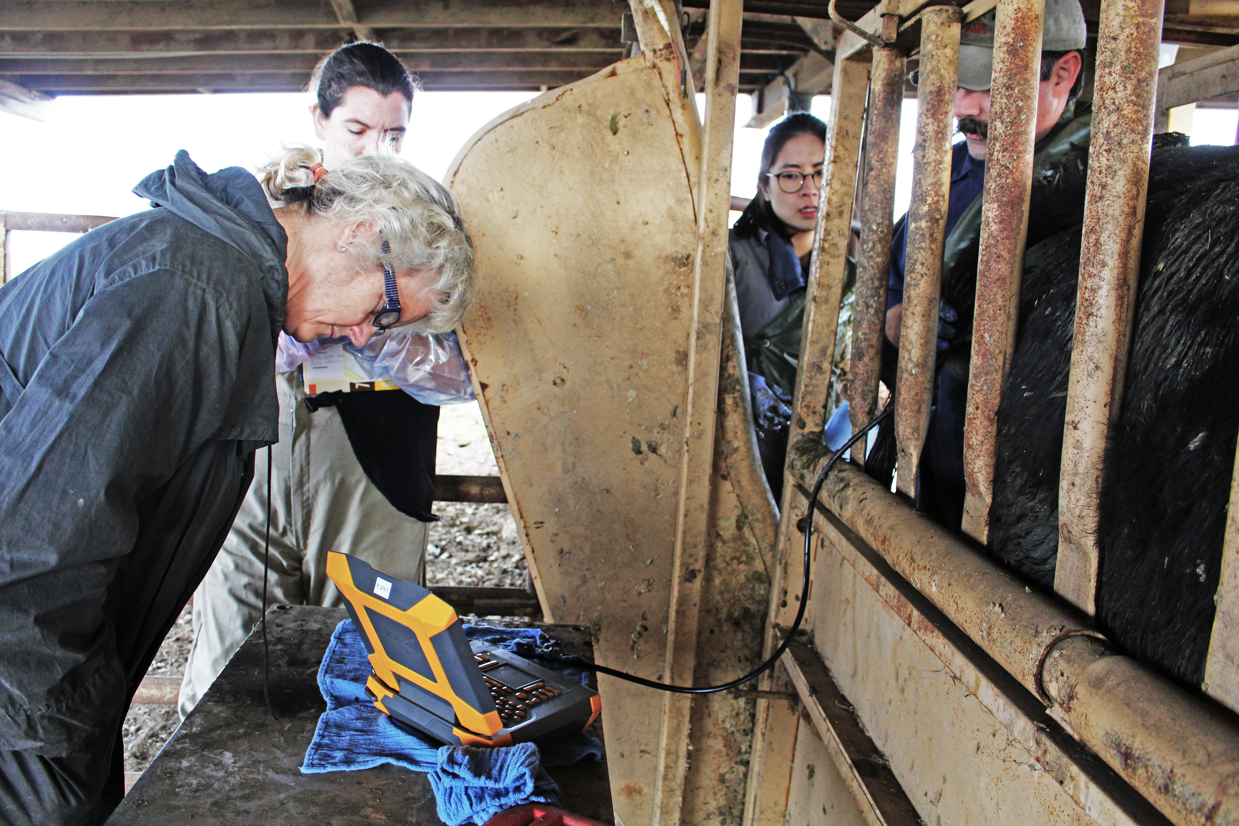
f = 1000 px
Question: Camera distance of the yellow and black laptop case at (x=451, y=668)?
A) 1.2 meters
B) 4.6 meters
C) 0.6 meters
D) 2.4 meters
Answer: A) 1.2 meters

Question: please estimate depth for the rusty metal pipe at (x=924, y=233)
A) 1.4 meters
B) 3.1 meters
C) 2.1 meters
D) 0.9 meters
Answer: A) 1.4 meters

Question: I'm trying to tell which is farther from the camera, pixel (x=312, y=570) or the black eyeglasses at (x=389, y=294).
A) pixel (x=312, y=570)
B) the black eyeglasses at (x=389, y=294)
Answer: A) pixel (x=312, y=570)

Question: depth of the black cable at (x=803, y=588)
A) 1.2 meters
B) 1.7 meters
C) 0.8 meters
Answer: B) 1.7 meters

Question: If you measured straight from the yellow and black laptop case at (x=451, y=668) to the black eyeglasses at (x=389, y=294) with a ruler, what would you get?
A) 0.5 meters
B) 0.3 meters
C) 0.1 meters
Answer: A) 0.5 meters

